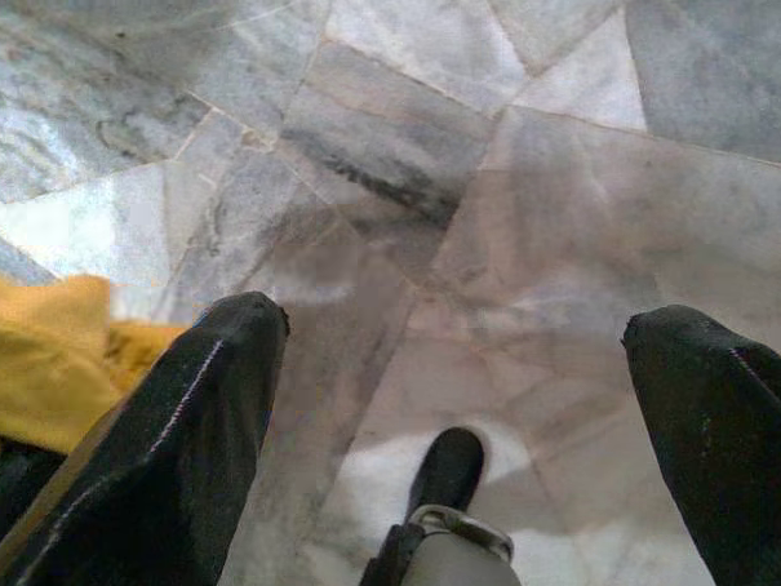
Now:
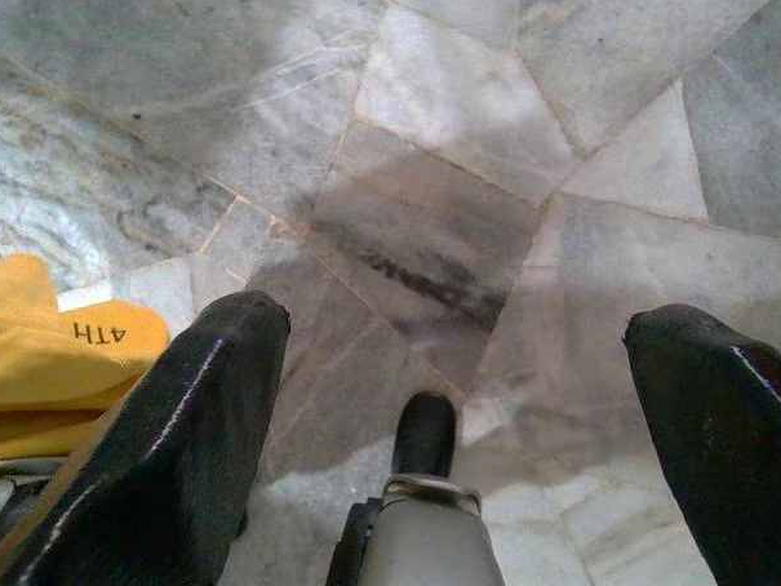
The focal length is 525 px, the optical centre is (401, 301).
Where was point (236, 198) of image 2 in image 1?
[212, 109]
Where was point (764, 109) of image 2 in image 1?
[698, 34]
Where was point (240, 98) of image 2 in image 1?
[220, 20]
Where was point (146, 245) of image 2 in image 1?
[123, 152]
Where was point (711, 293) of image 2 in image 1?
[651, 198]
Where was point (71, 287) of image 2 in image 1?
[47, 191]
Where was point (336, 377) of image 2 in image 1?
[298, 272]
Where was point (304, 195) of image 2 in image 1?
[275, 107]
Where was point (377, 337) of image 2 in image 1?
[338, 236]
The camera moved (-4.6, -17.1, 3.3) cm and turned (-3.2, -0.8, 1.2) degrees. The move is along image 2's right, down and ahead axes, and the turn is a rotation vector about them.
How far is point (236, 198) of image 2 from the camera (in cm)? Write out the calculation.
Same point in image 1: (212, 109)
Lens distortion: small
Without the rotation = (212, 109) rotated by (3.2, 0.8, -1.2) degrees = (212, 80)
Parallax in y = 80 - 198 = -118 px
Pixels from centre = 80 - 301 = -221 px
Depth = (focal length * move down - pixels from centre * move ahead) / parallax = (525 * (-17.1) - (-221) * 3.3) / (-118) = (-8977.5 - (-729.3)) / (-118) = -8248.2 / (-118) = 69.9 cm
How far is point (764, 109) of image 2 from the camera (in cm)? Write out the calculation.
Same point in image 1: (698, 34)
Lens distortion: small
Without the rotation = (698, 34) rotated by (3.2, 0.8, -1.2) degrees = (711, -13)
Parallax in y = -13 - 109 = -122 px
Pixels from centre = -13 - 301 = -314 px
Depth = (focal length * move down - pixels from centre * move ahead) / parallax = (525 * (-17.1) - (-314) * 3.3) / (-122) = (-8977.5 - (-1036.2)) / (-122) = -7941.3 / (-122) = 65.1 cm
